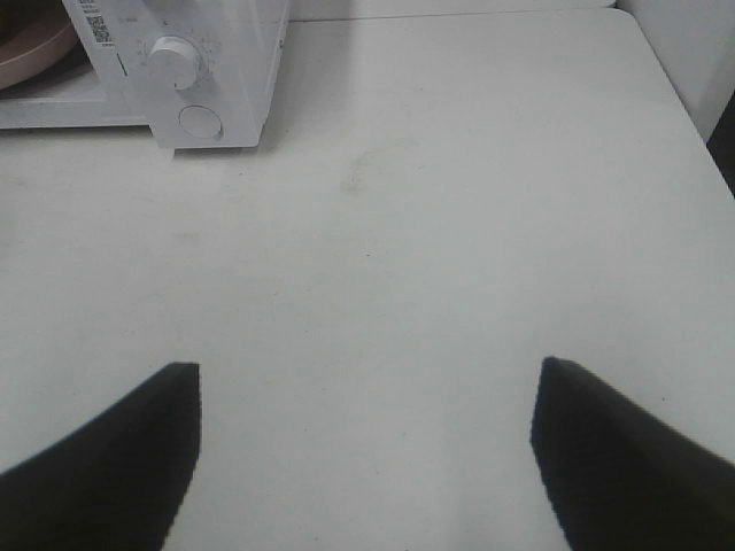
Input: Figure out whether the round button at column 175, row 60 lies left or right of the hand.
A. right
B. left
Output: B.
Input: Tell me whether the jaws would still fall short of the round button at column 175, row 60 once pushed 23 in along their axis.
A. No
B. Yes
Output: A.
